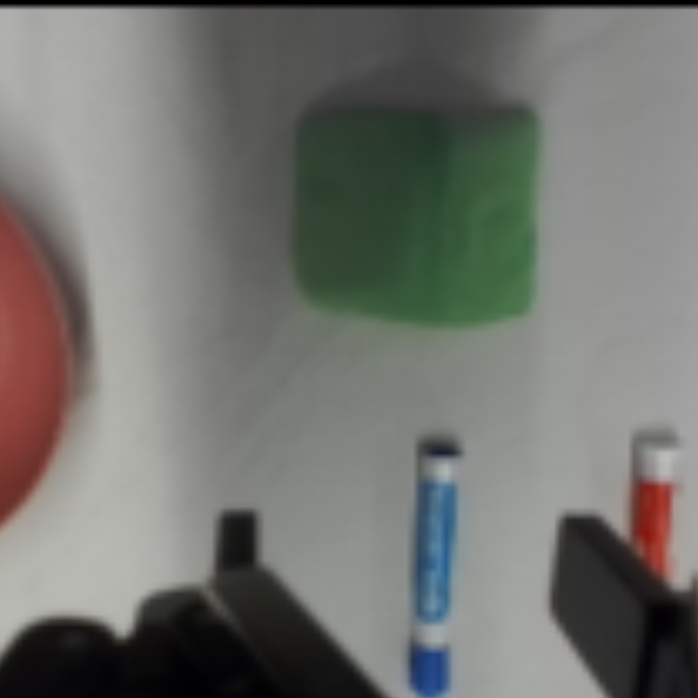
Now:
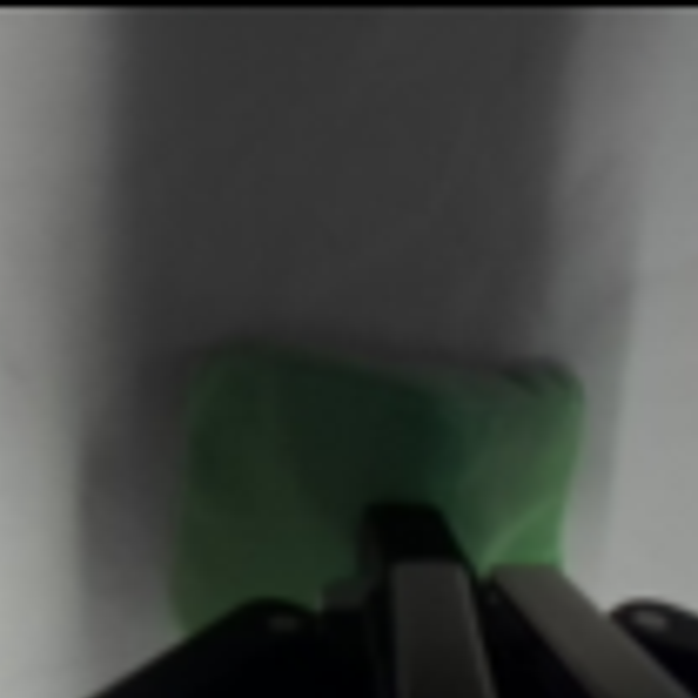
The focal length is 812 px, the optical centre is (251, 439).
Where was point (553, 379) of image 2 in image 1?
[521, 116]
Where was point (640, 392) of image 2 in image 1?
[581, 120]
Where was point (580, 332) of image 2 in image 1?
[538, 85]
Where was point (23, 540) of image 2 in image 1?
[209, 252]
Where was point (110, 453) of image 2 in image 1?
[255, 193]
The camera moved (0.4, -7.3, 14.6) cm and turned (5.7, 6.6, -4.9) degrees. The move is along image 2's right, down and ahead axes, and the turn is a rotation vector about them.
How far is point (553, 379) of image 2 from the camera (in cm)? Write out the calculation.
In image 1: (521, 116)
Lens distortion: small
Without the rotation = (521, 116) rotated by (-5.7, -6.6, 4.9) degrees = (435, 233)
Parallax in y = 233 − 379 = -146 px
Pixels from centre = 233 − 439 = -206 px
Depth = (focal length × move down − pixels from centre × move ahead) / parallax = (812 × (-7.3) − (-206) × 14.6) / (-146) = (-5927.6 − (-3007.6)) / (-146) = -2920 / (-146) = 20.0 cm
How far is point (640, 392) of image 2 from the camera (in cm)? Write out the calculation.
In image 1: (581, 120)
Lens distortion: small
Without the rotation = (581, 120) rotated by (-5.7, -6.6, 4.9) degrees = (489, 244)
Parallax in x = 489 − 640 = -151 px
Pixels from centre = 489 − 251 = 238 px
Depth = (focal length × move right − pixels from centre × move ahead) / parallax = (812 × 0.4 − 238 × 14.6) / (-151) = (324.8 − 3474.8) / (-151) = -3150 / (-151) = 20.9 cm
